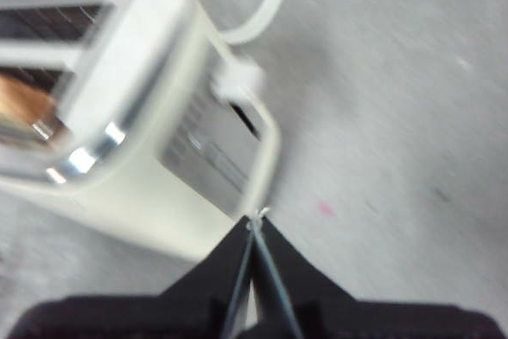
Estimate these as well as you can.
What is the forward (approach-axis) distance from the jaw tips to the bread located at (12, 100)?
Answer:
0.089 m.
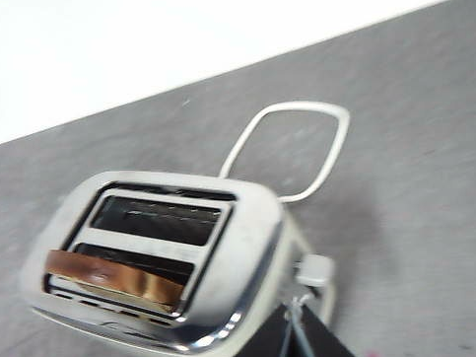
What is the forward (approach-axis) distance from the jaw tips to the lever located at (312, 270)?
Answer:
0.213 m.
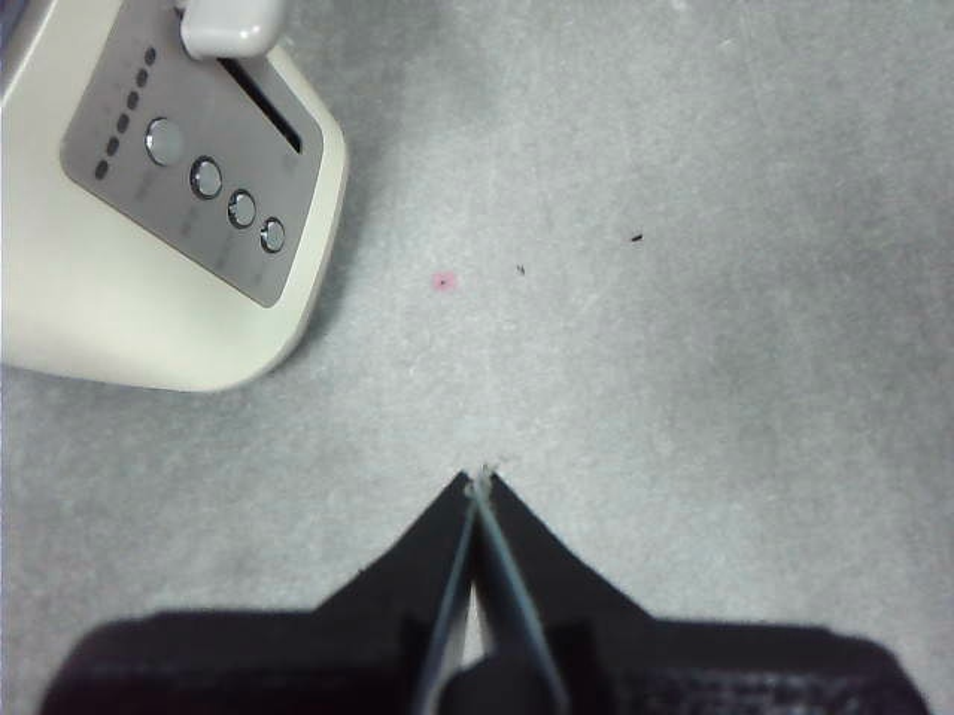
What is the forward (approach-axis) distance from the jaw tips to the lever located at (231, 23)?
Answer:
0.107 m.
